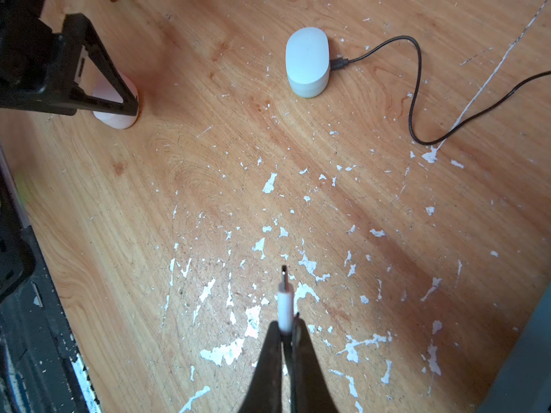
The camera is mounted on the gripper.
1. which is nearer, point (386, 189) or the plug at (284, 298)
plug at (284, 298)
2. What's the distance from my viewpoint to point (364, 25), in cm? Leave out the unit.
23
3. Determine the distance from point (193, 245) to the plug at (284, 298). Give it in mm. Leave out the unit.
158
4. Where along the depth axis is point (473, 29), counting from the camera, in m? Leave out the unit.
0.20
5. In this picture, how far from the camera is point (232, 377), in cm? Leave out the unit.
19
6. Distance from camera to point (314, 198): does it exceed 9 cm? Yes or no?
Yes.
